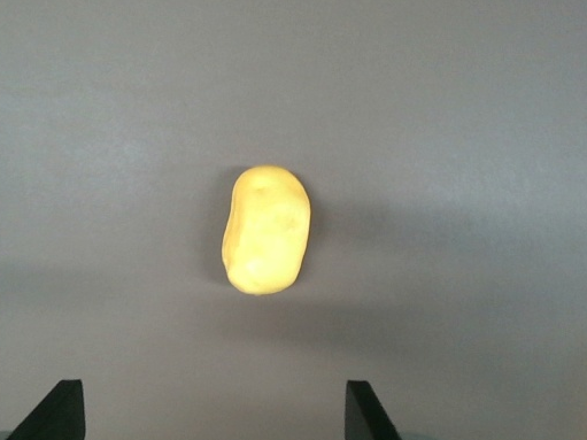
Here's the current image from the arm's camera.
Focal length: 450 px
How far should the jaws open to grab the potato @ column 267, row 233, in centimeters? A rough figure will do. 5 centimeters
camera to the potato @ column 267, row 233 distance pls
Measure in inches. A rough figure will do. 11 inches
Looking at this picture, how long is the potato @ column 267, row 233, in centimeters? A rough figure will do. 9 centimeters
